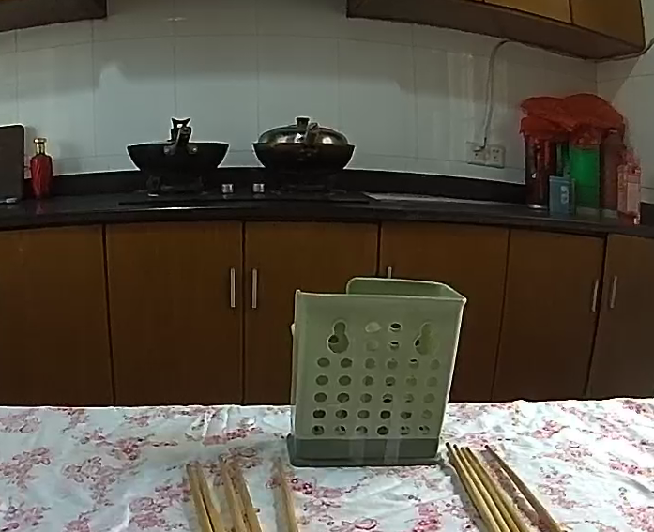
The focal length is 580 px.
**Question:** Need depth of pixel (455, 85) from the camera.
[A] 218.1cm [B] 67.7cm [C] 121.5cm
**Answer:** [A] 218.1cm

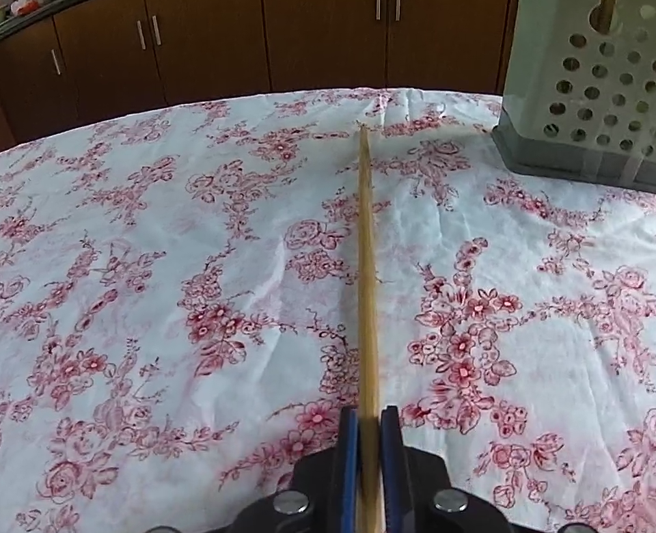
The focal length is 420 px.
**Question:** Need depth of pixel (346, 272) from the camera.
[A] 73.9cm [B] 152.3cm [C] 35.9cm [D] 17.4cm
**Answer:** [D] 17.4cm

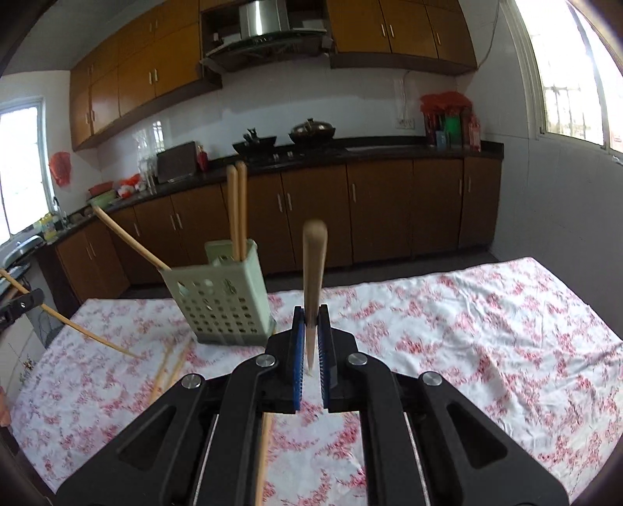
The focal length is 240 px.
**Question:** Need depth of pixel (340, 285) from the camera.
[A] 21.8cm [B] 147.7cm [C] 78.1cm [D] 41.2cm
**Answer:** [B] 147.7cm

